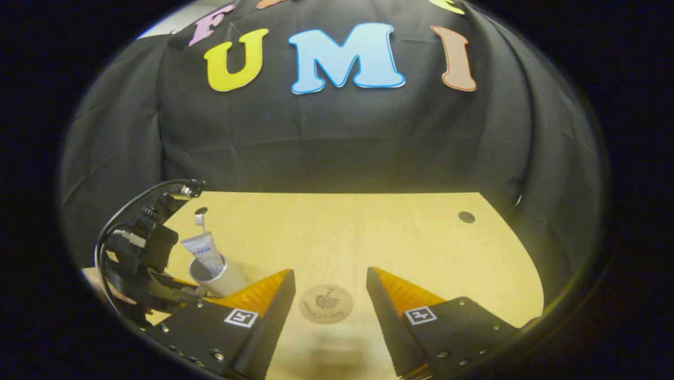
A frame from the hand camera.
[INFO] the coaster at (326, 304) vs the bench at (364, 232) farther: the bench
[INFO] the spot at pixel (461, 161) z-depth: 515 mm
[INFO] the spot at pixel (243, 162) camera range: 653 mm
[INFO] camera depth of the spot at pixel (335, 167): 615 mm
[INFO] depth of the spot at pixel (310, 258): 347 mm
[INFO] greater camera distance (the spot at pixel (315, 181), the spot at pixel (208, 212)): the spot at pixel (315, 181)
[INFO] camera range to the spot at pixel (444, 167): 537 mm
